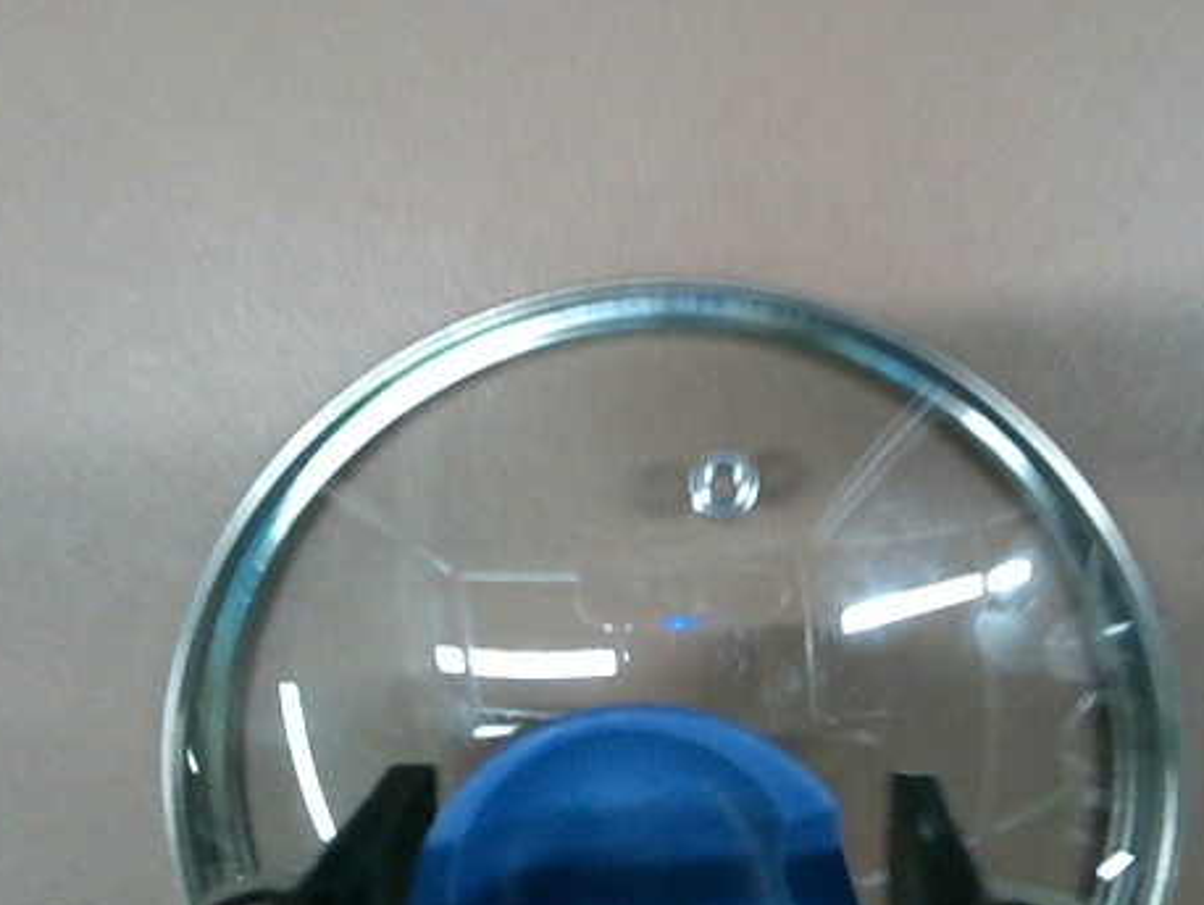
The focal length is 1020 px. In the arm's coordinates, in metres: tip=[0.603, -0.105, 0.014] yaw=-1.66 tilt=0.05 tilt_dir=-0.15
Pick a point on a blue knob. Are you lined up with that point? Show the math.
Blue knob: pixel (632, 887)
Where the gripper would land: (662, 851)
Offset right in the picture ~ -0.002 m
Offset up in the picture ~ 0.011 m, after correcting for the viewing angle (in raw pixels, the point is below the landing spot)
Picture right, in the arm's axes = (cos(yaw), sin(yaw)) = (cos(-1.66), sin(-1.66)) = (-0.089, -0.996)
Picture up, in the arm's axes = (-sin(yaw), cos(yaw)) = (0.996, -0.089)
Move = offset right * picture right + offset up * picture up = -0.002 * (-0.089, -0.996) + 0.011 * (0.996, -0.089) = (0.011, 0.001) m
Target = tip + move = (0.603, -0.105) + (0.011, 0.001) = (0.614, -0.104) m
Length of the move = sqrt(0.011**2 + 0.001**2) = 0.011 m
Lined up (within 0.02 m)? 0.011 < 0.02, so yes
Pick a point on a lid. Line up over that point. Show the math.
Lid: pixel (737, 506)
Where the gripper would land: (662, 851)
Offset right in the picture ~ 0.013 m
Offset up in the picture ~ 0.054 m
Picture right, in the arm's axes = (cos(yaw), sin(yaw)) = (cos(-1.66), sin(-1.66)) = (-0.089, -0.996)
Picture up, in the arm's axes = (-sin(yaw), cos(yaw)) = (0.996, -0.089)
Move = offset right * picture right + offset up * picture up = 0.013 * (-0.089, -0.996) + 0.054 * (0.996, -0.089) = (0.053, -0.018) m
Target = tip + move = (0.603, -0.105) + (0.053, -0.018) = (0.656, -0.123) m
Length of the move = sqrt(0.053**2 + (-0.018)**2) = 0.056 m
Already lined up (within 0.02 m)? 0.056 >= 0.02, so no
